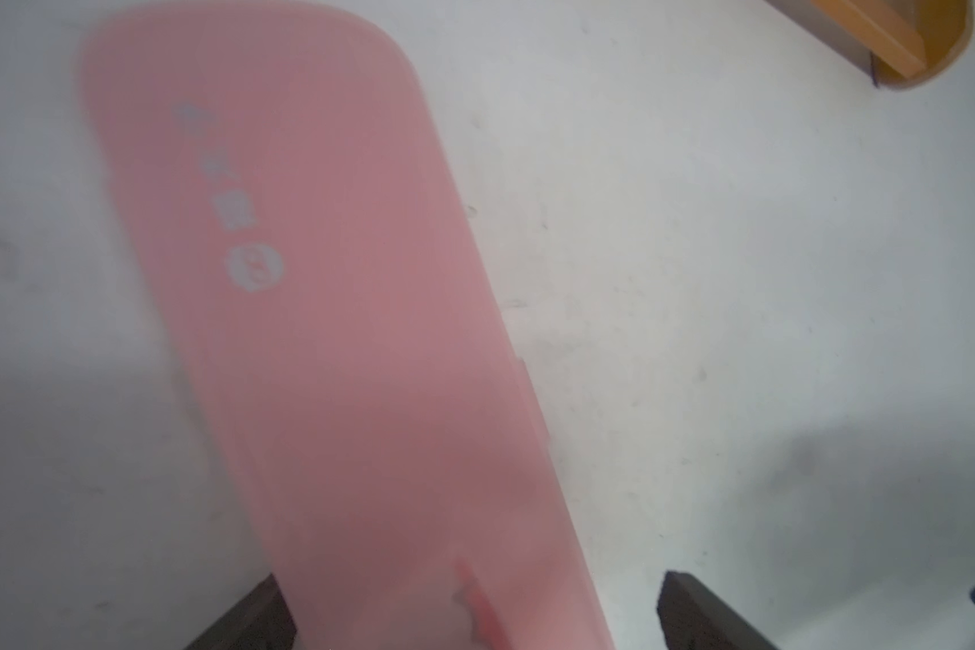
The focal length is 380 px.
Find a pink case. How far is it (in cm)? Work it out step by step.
Pixel: (287, 201)
Opposite edges: (203, 411), (494, 303)
Span in pixels = √((494 − 203)² + (411 − 303)²) = 310 px
True span ≈ 8.4 cm
Distance = focal length × true span / span in pixels = 380 × 8.4 / 310 = 10.3 cm
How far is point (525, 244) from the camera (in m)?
0.133
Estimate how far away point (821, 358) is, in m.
0.212
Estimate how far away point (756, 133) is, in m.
0.199
